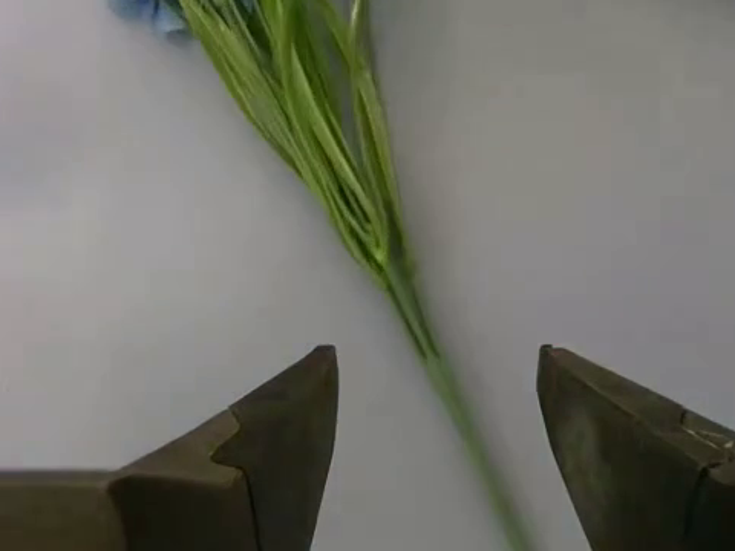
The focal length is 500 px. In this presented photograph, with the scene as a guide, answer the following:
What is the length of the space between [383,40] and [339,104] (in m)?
0.03

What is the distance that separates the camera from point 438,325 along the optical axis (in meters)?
0.17

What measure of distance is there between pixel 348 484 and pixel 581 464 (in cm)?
10.8

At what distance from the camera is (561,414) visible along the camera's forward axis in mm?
91

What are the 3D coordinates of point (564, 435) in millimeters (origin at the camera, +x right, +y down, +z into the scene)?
(37, 30, 90)

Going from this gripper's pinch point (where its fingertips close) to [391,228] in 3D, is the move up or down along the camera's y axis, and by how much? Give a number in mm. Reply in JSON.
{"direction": "up", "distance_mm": 36}

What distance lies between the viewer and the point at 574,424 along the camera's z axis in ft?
0.28

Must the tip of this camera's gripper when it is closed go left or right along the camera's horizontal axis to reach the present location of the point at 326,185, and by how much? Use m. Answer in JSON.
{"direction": "left", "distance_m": 0.029}

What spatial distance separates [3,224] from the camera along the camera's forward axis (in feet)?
0.61

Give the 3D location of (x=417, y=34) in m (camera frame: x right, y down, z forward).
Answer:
(0.016, -0.079, 0.161)

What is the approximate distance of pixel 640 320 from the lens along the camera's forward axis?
0.514ft

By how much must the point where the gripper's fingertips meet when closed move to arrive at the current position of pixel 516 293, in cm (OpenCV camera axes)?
(3.3, -1.4, 5.3)

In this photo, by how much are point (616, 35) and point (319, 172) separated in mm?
104

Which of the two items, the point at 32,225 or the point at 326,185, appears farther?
the point at 32,225

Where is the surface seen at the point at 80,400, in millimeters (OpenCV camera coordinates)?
(-105, 46, 185)

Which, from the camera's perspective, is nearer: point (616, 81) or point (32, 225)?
point (616, 81)

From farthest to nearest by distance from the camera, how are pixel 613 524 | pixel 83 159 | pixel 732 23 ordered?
pixel 83 159
pixel 732 23
pixel 613 524

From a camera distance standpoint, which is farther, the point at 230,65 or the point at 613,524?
the point at 230,65

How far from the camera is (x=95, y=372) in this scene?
0.603 ft

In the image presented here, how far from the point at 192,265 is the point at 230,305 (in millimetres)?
19

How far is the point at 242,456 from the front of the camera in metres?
0.06

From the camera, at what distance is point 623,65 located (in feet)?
0.50

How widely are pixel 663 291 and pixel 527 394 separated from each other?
55mm

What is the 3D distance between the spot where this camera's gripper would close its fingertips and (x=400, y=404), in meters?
0.07

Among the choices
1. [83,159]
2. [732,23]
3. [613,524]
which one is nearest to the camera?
[613,524]

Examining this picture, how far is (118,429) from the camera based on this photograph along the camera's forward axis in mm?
184

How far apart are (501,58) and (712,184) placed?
0.08m
